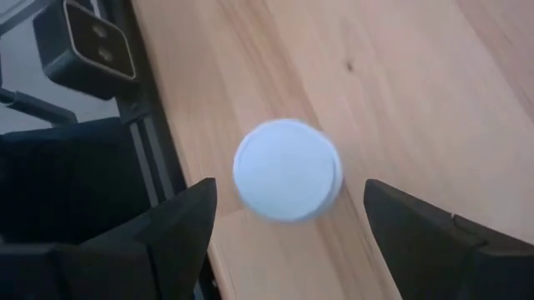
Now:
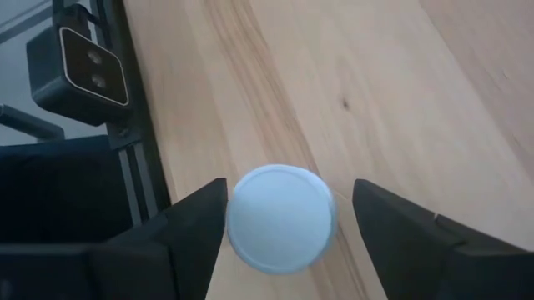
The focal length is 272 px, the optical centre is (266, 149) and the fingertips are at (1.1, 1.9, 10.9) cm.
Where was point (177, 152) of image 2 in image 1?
[185, 121]
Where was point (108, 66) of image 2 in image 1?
[113, 38]
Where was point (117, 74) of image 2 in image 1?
[122, 46]
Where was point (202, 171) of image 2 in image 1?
[210, 140]
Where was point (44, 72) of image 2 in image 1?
[53, 46]
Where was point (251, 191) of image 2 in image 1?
[256, 147]
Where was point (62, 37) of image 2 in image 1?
[66, 10]
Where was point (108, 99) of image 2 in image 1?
[115, 72]
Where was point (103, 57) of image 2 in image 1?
[108, 30]
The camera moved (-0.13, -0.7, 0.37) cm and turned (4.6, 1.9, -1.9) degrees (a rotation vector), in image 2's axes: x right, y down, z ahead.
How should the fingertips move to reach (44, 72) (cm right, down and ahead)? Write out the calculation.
In image 1: (53, 46)
Lens distortion: small, but the parallax is too slight for a reliable depth
Depth ≈ 14.3 cm
Right of the camera = (x - centre x) * depth / focal length = (44 - 266) * 14.3 / 272 = -11.7 cm
Down from the camera = (y - centre y) * depth / focal length = (72 - 149) * 14.3 / 272 = -4.0 cm
Offset = (right, down, depth) - fingertips = (-11.7, -4.0, 14.3) - (1.1, 1.9, 10.9) = (-12.8, -5.9, 3.4) cm
Would closing now pinch that exact spot? no
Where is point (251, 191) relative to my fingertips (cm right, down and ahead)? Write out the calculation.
In image 1: (256, 147)
Lens distortion: small
Without the rotation = (256, 147) rotated by (-4.6, -1.9, 1.9) degrees = (247, 168)
Shift in y = 168 - 191 = -23 px
Pixels from centre = 168 - 149 = 19 px
Depth = (focal length * move down - pixels from centre * move ahead) / shift = (272 * (-0.7) - 19 * 0.37) / (-23) = (-190.4 - 7.03) / (-23) = -197.43 / (-23) = 8.6 cm
Right of the camera = (x - centre x) * depth / focal length = (251 - 266) * 8.6 / 272 = -0.5 cm
Down from the camera = (y - centre y) * depth / focal length = (191 - 149) * 8.6 / 272 = 1.3 cm
Offset = (right, down, depth) - fingertips = (-0.5, 1.3, 8.6) - (1.1, 1.9, 10.9) = (-1.6, -0.6, -2.3) cm
Would closing now pinch that exact spot? maybe
